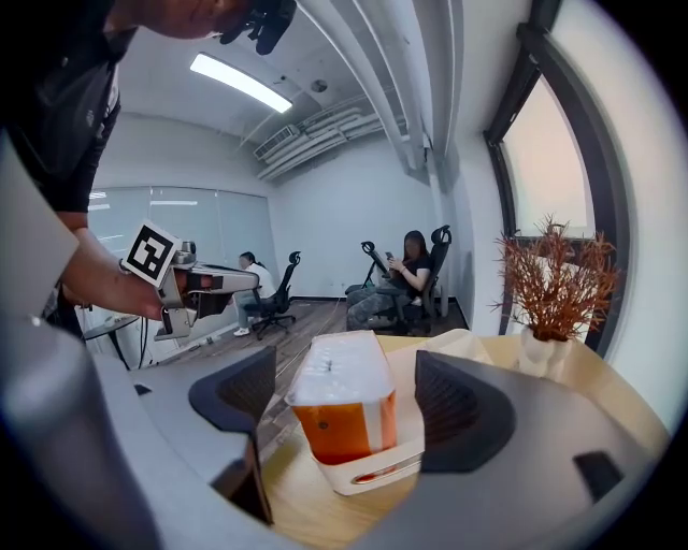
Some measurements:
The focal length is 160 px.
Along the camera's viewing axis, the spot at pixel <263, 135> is 2.30 metres out.
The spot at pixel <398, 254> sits 2.37 metres from the camera.
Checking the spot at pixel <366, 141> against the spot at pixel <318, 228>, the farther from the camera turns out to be the spot at pixel <318, 228>.
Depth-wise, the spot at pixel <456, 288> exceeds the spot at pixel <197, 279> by 1.83 metres.
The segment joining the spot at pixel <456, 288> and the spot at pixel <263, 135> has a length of 4.17 metres.
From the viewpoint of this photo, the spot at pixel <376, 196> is 2.30 metres away.
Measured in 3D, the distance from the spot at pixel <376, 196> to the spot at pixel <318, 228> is 1.18 metres.
